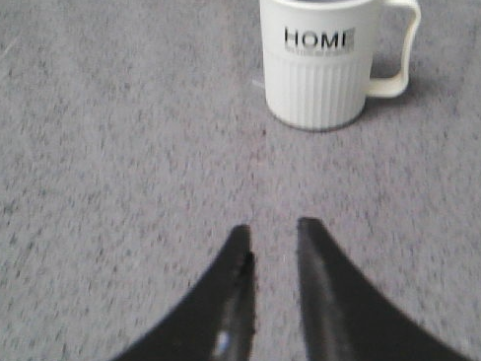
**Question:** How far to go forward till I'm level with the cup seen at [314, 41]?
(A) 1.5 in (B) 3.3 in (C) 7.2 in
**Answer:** C

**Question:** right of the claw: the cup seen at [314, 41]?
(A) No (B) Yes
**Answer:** B

